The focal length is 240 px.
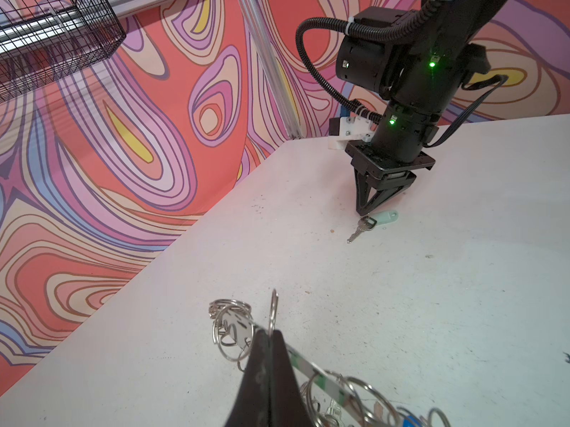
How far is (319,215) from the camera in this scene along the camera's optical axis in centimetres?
44.2

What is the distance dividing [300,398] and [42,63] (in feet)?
2.120

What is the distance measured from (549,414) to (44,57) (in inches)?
30.61

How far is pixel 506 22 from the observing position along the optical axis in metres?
0.422

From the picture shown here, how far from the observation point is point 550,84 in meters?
0.436

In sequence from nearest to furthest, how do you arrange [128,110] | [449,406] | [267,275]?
[449,406]
[267,275]
[128,110]

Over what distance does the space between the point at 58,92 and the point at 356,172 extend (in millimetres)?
590

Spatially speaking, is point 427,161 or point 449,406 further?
point 427,161

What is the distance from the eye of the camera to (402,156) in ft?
0.995

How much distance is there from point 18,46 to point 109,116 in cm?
16.1

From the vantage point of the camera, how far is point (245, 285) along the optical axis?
38.2cm

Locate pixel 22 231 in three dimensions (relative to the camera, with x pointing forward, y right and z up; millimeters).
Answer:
(433, -519, -33)

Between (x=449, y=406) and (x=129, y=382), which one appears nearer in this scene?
(x=449, y=406)

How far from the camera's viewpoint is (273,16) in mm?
654

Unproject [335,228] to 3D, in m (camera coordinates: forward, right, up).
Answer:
(0.401, 0.081, -0.022)

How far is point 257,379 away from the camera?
0.229 feet

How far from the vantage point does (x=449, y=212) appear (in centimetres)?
34.0

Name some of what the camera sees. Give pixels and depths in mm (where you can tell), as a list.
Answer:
- mint-tagged key [361,228]: 379 mm
- key ring [310,392]
- white table [460,296]: 258 mm
